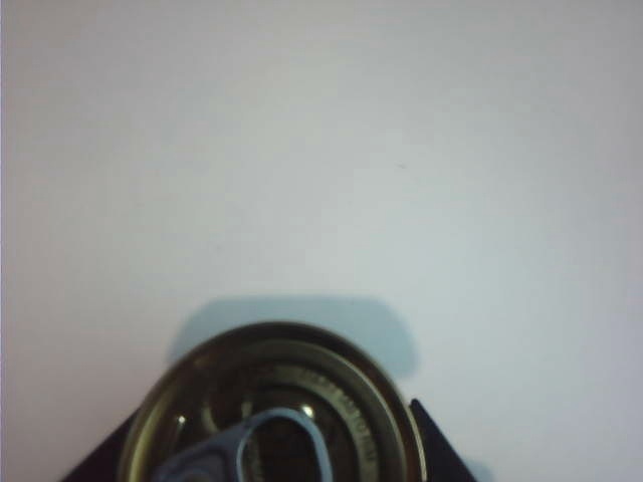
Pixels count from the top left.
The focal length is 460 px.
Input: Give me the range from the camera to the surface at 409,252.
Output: Approximately 18.2 centimetres.
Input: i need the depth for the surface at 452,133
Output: Roughly 21.0 centimetres from the viewpoint.
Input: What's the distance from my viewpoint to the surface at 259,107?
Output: Looks like 21.8 centimetres.
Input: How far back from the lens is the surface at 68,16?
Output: It's about 24.8 centimetres away.
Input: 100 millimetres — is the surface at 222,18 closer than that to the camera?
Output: Nope
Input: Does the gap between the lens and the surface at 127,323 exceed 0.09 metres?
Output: Yep
